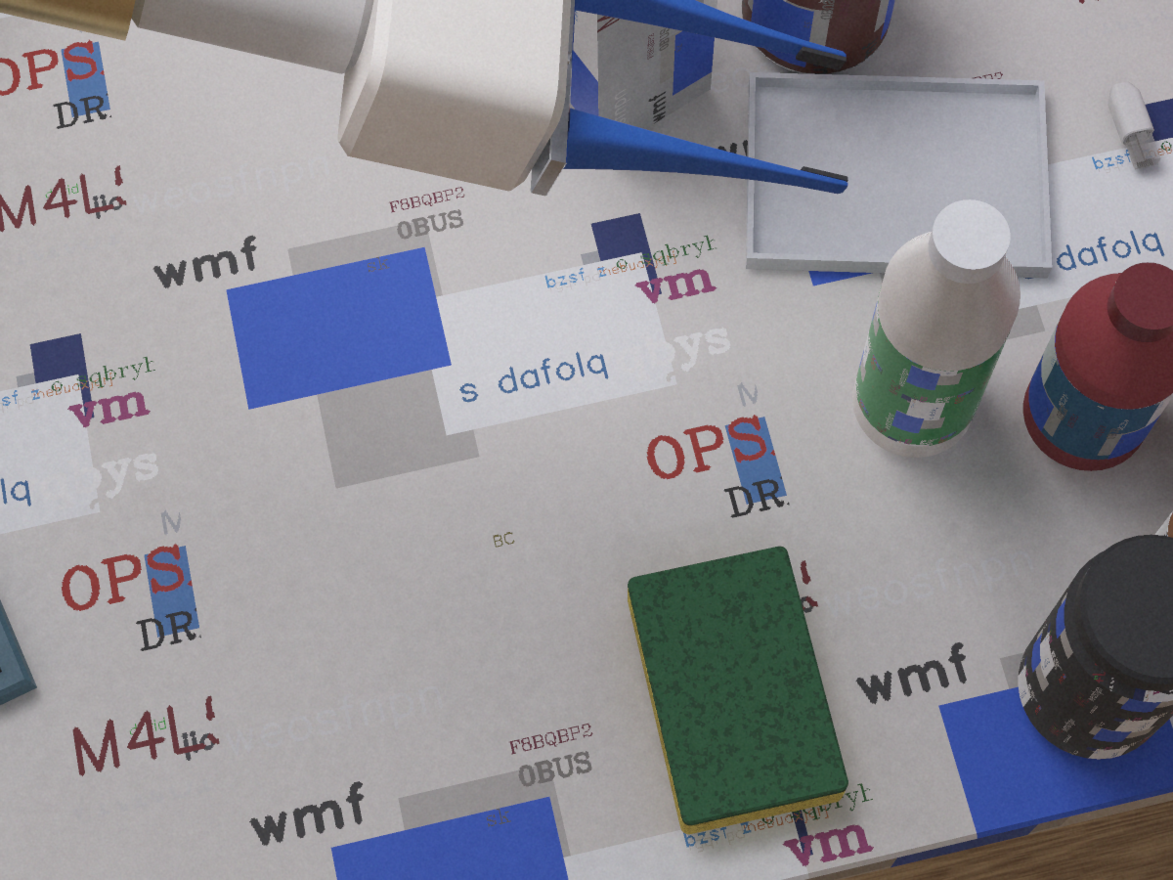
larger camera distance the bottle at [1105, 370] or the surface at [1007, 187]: the surface at [1007, 187]
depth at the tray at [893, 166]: 1.017 meters
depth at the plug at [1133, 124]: 1.012 meters
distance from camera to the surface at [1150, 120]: 1.014 meters
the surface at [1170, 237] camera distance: 1.005 meters
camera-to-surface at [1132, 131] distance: 1.011 meters
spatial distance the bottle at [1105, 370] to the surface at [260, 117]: 0.428 meters
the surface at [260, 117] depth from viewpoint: 1.035 meters
